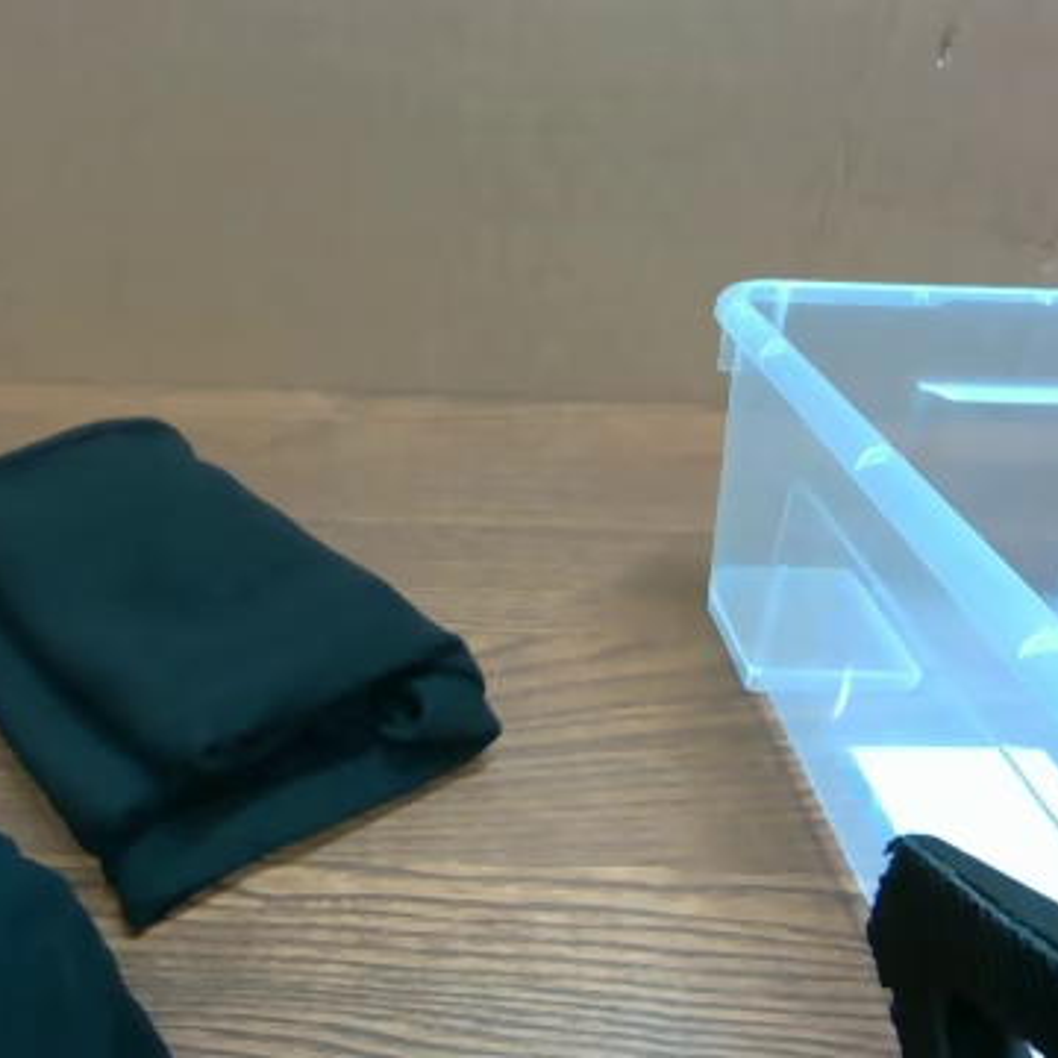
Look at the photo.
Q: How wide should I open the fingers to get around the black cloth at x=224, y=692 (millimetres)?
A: 133 millimetres
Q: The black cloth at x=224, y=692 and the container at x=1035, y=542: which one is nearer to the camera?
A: the black cloth
